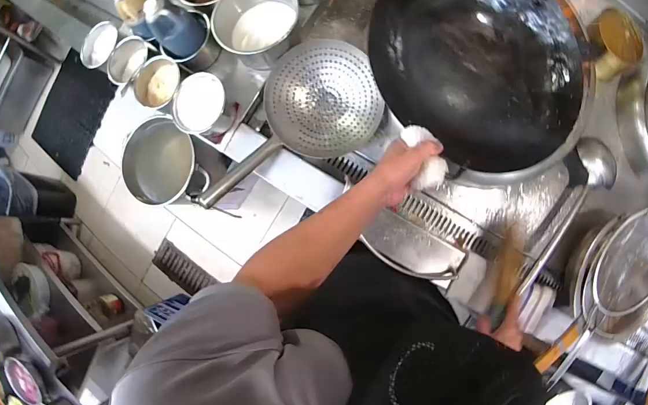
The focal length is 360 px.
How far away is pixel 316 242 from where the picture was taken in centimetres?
45.3

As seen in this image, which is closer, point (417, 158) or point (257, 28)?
point (417, 158)

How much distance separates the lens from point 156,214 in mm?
1640

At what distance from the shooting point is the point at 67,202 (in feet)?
5.320

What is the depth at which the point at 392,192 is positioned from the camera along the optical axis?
1.631ft

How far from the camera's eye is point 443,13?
61.0cm

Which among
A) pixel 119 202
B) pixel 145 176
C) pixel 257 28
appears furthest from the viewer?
pixel 119 202

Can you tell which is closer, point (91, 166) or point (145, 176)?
point (145, 176)

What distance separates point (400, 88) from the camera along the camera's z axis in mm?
563

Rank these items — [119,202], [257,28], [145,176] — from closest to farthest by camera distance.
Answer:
1. [257,28]
2. [145,176]
3. [119,202]

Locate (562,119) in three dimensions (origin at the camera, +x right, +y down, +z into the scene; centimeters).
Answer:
(47.7, -14.7, 57.9)

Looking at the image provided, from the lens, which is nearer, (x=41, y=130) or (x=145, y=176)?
(x=145, y=176)

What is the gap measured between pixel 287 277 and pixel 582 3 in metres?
1.010

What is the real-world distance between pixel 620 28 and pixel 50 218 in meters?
2.366

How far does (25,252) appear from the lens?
3.484 ft

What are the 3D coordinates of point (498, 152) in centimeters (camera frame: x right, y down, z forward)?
(32.6, -8.4, 60.3)

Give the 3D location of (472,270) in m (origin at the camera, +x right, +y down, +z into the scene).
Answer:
(0.287, 0.139, 0.644)

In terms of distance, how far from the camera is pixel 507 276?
616 millimetres

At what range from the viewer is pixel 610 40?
56.1 centimetres

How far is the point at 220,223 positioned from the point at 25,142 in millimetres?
1591

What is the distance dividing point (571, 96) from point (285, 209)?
1.246 metres

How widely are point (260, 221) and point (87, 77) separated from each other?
1.375 metres

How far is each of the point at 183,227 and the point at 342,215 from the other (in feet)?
4.465
